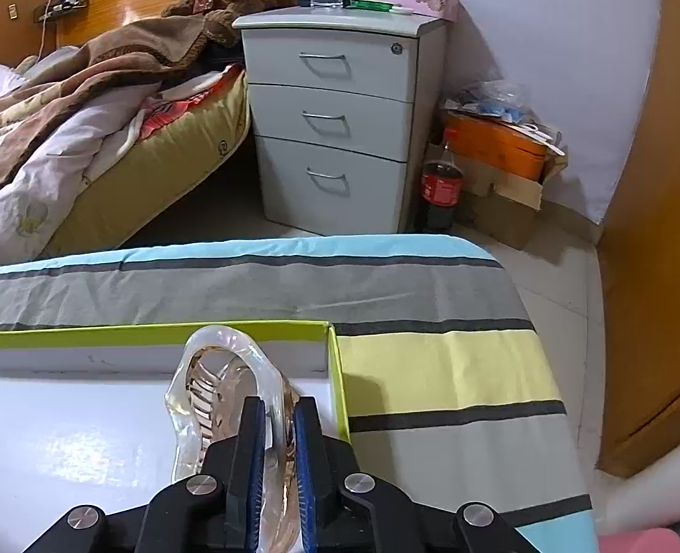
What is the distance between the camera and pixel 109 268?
0.718 ft

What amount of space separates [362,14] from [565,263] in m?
0.876

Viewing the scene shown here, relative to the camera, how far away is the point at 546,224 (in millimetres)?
1169

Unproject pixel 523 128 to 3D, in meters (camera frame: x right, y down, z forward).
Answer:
(0.509, -0.404, 0.907)

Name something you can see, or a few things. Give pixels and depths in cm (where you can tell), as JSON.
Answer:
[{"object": "cola bottle", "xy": [441, 188], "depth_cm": 89.9}, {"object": "tray", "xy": [331, 369]}]

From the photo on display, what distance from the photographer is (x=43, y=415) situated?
0.141m

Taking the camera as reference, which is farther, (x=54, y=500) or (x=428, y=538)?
(x=54, y=500)

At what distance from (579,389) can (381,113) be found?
0.744 meters

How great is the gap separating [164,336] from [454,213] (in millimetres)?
1004

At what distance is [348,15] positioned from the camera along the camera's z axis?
25.82 inches

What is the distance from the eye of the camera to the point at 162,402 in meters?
0.156

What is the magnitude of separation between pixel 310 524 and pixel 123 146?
2.459 ft

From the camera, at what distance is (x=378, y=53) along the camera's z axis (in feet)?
2.164

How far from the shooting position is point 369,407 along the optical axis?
165mm

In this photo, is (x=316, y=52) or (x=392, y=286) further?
(x=316, y=52)

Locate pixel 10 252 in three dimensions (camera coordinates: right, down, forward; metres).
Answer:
(-0.461, -0.049, 0.398)

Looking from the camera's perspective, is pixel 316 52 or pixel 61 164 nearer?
pixel 61 164

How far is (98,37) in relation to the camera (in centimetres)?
77.0
